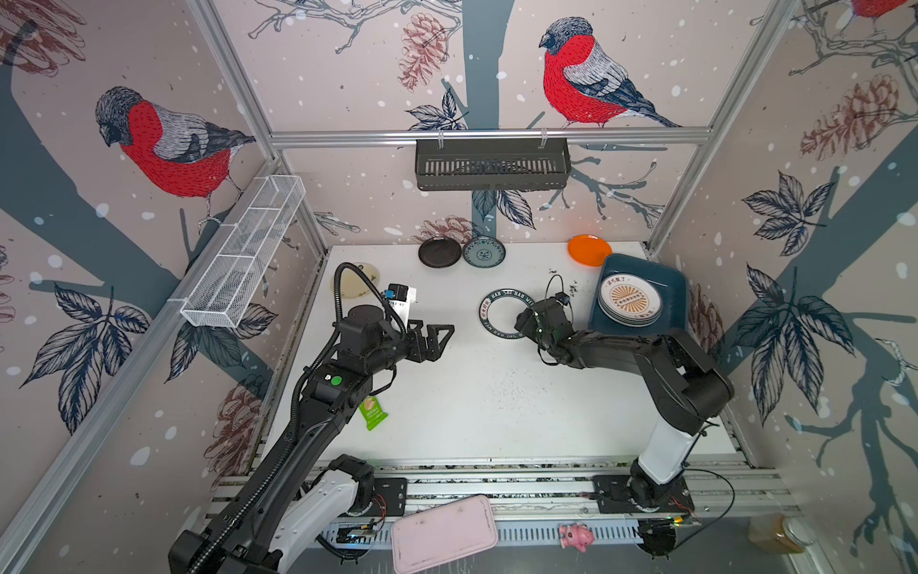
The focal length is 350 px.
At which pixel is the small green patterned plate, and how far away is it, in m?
(481, 250), 1.211 m
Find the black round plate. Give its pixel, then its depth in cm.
(438, 252), 130.2 cm
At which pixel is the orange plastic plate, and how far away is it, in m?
(592, 250), 1.205 m
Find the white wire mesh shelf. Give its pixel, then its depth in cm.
(218, 299), 70.6 cm
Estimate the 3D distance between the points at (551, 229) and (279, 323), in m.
0.921
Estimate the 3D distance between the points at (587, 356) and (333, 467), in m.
0.523
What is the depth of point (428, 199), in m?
1.127
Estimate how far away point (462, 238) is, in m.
1.250
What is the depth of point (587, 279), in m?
1.136
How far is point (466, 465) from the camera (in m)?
0.808
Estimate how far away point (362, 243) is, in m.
1.249
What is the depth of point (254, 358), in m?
0.901
